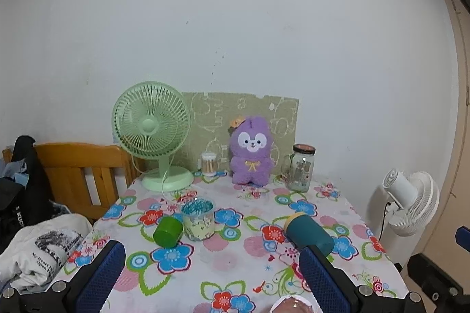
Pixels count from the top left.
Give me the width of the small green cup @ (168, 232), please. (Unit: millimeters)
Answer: Looks like 53 mm.
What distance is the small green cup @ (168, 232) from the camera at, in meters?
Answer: Estimated at 0.390 m.
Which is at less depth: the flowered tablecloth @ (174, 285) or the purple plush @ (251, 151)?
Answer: The flowered tablecloth.
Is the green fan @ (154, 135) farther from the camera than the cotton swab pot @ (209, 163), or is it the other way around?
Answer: the cotton swab pot
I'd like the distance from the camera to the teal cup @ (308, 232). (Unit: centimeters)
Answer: It's about 37.1 cm away.
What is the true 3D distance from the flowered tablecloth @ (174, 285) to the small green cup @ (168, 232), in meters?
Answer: Just about 0.105 m.
